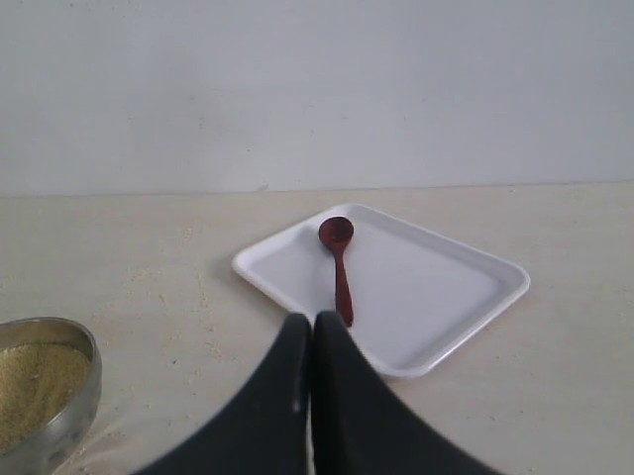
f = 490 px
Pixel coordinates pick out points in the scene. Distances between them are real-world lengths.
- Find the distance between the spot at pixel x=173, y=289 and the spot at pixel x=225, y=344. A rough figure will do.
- 117 millimetres.
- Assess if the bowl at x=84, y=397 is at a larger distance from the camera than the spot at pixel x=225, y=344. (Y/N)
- N.
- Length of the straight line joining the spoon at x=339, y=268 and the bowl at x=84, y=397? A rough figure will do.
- 263 millimetres.
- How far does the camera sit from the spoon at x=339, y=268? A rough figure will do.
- 504 millimetres.
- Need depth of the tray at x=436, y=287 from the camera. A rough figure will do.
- 474 millimetres.
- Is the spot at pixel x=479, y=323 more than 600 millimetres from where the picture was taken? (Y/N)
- N.
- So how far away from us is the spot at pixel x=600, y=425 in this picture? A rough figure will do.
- 326 millimetres.
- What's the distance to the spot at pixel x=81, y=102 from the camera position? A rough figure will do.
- 702 millimetres.
